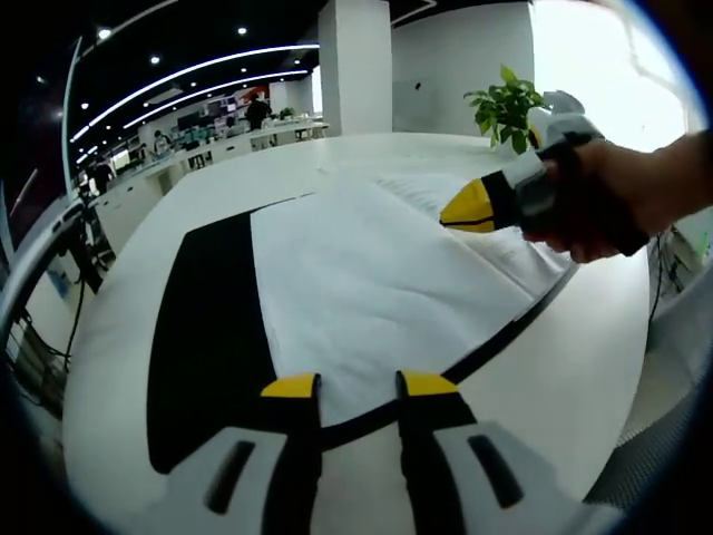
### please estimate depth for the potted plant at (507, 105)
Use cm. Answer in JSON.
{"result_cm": 55.1}

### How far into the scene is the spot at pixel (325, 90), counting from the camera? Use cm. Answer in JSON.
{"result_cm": 236.1}

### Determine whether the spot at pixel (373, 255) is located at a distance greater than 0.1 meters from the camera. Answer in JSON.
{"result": true}

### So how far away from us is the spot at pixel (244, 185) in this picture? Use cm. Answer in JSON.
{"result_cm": 43.2}

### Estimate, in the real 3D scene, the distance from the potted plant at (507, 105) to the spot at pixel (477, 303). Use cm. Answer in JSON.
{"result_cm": 84.0}

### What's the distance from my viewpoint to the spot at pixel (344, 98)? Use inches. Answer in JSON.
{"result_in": 87.3}

